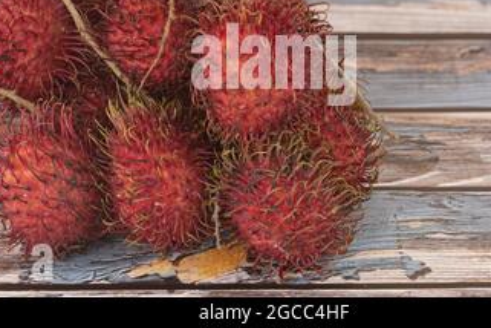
Guess how far the rambutan fruit at (45, 183) is from the lens. Roughly is fine. Answer in a sentence.
I'd estimate 56 centimeters.
At what distance from the camera does the fruit stem at (68, 5) appear? Roughly is fine. Tell me briefly.
Roughly 57 centimeters from the viewpoint.
How far is the fruit stem at (68, 5) away from the rambutan fruit at (45, 183)? Roughly is fine. Tell me briefly.
Straight line: 7 centimeters.
